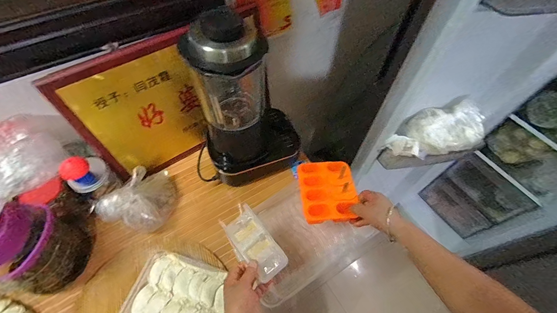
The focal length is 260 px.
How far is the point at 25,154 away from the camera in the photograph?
522mm

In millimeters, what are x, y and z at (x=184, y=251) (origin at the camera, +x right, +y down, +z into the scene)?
(-230, 232, 644)

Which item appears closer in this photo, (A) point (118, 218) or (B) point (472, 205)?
(A) point (118, 218)

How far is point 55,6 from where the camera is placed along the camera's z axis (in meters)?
0.47

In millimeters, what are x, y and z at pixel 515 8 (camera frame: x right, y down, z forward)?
(377, -235, 418)

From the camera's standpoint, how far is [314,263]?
63.1cm

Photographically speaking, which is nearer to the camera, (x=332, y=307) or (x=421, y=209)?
(x=332, y=307)

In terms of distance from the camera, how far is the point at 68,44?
529 millimetres

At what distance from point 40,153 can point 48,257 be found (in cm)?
21.6

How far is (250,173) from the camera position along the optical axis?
0.78 m

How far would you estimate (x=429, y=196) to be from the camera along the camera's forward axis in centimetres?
129.2

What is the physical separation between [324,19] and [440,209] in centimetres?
105.4

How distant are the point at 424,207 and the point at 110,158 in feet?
4.53

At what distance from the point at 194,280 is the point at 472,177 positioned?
1103mm

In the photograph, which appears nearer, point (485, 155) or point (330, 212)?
point (330, 212)

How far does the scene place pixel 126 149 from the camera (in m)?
0.69

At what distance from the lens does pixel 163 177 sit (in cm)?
72.0

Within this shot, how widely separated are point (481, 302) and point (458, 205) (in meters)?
0.96

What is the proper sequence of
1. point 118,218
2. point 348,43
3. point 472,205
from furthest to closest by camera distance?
point 472,205, point 348,43, point 118,218

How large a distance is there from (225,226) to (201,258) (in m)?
0.17

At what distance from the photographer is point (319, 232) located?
0.66 meters

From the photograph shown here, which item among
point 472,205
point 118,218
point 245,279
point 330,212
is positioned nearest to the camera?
point 245,279

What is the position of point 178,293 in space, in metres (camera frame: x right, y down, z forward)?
(-0.224, 0.306, 0.589)
